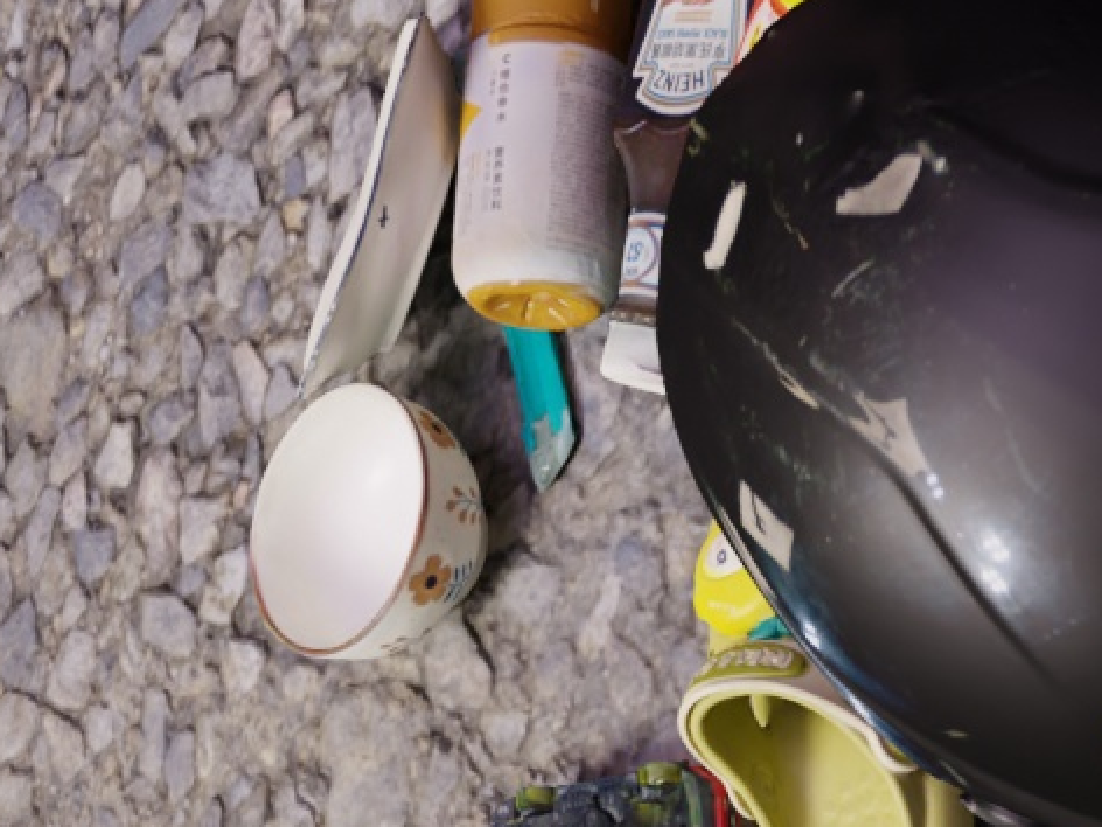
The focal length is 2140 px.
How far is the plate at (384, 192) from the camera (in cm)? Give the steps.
Edge pixels: (426, 18), (311, 398)
Real span across the view ≈ 16.7 cm
Span in the image = sqrt((426 - 311)^2 + (398 - 18)^2) = 397 px
Distance from the camera = focal length * real span / span in the image = 2140 * 16.7 / 397 = 90.0 cm
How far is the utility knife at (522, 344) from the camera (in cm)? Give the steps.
Edge pixels: (473, 93), (550, 484)
Real span across the view ≈ 16.9 cm
Span in the image = sqrt((550 - 473)^2 + (484 - 93)^2) = 399 px
Distance from the camera = focal length * real span / span in the image = 2140 * 16.9 / 399 = 90.6 cm
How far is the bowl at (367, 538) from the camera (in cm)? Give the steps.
Edge pixels: (367, 382), (367, 660)
Real span across the view ≈ 11.5 cm
Span in the image = 660 - 382 = 278 px
Distance from the camera = focal length * real span / span in the image = 2140 * 11.5 / 278 = 88.5 cm
